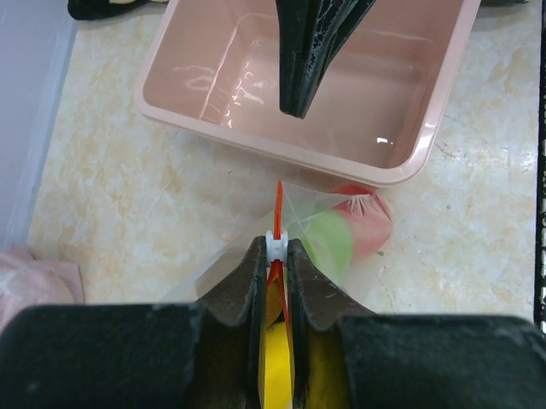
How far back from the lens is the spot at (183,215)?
46.2 centimeters
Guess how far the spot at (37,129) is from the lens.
56.3 centimeters
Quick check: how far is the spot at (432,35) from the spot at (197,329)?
38.1 centimeters
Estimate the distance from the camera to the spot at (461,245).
36.3 centimeters
